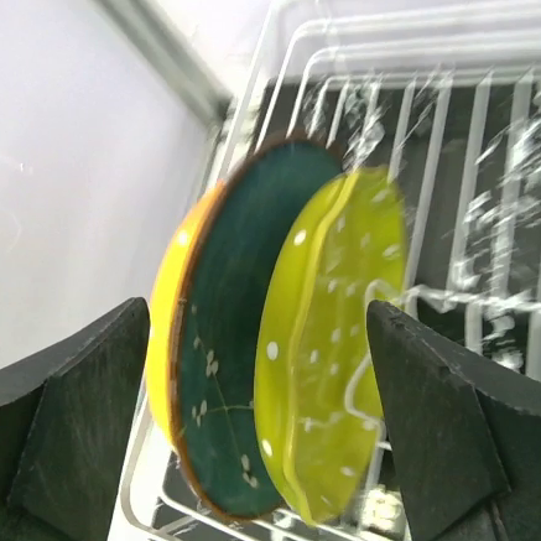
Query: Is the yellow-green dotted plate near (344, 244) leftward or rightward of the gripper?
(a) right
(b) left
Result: a
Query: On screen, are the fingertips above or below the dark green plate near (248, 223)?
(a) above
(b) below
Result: b
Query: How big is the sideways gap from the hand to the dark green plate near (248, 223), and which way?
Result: left 0.8 centimetres
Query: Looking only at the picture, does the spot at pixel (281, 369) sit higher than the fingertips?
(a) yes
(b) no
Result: b
